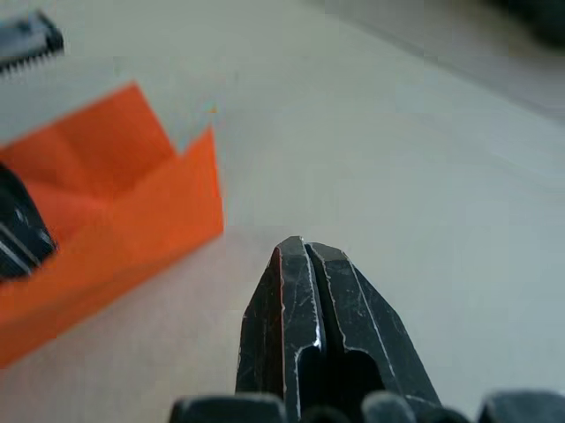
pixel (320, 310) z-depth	6.5 cm
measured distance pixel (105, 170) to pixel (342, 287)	12.6 cm
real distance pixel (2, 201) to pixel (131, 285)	4.9 cm
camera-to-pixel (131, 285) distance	12.8 cm
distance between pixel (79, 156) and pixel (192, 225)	6.4 cm
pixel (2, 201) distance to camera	10.3 cm
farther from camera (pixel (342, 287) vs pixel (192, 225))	Pixel (192, 225)
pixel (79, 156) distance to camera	15.0 cm
